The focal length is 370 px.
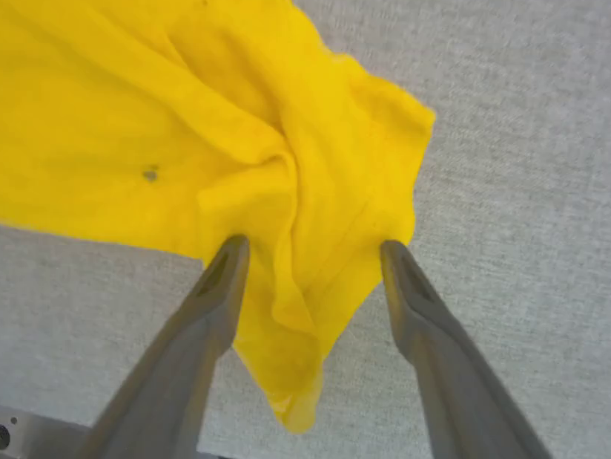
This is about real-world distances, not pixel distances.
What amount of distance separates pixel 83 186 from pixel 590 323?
0.167 m

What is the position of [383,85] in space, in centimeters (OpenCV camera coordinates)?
(2.3, -4.2, 10.4)

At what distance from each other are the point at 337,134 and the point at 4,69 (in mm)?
96

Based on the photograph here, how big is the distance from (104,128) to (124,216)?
0.090 ft

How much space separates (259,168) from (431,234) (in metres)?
0.058

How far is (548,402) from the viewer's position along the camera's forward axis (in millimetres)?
127

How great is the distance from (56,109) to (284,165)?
2.53 inches

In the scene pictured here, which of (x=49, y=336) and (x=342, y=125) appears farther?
(x=49, y=336)

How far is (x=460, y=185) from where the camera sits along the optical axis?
0.113 metres

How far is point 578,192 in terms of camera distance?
113 millimetres

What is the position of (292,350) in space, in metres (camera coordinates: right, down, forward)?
(-0.004, 0.040, 0.122)

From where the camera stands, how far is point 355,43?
4.19 inches

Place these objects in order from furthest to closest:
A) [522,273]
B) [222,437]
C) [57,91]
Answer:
[222,437] > [522,273] > [57,91]

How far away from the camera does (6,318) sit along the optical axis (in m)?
0.131

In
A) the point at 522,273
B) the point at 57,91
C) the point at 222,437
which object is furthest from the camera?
the point at 222,437

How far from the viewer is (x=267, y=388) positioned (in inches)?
5.01

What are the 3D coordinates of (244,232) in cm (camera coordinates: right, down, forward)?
(-1.7, 0.1, 10.6)

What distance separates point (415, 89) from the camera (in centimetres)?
10.8

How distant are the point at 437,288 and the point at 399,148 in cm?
4.7

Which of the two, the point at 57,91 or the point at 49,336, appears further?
the point at 49,336

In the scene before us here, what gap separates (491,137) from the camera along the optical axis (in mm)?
110

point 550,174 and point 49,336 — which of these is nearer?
point 550,174

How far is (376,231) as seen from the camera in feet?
0.362
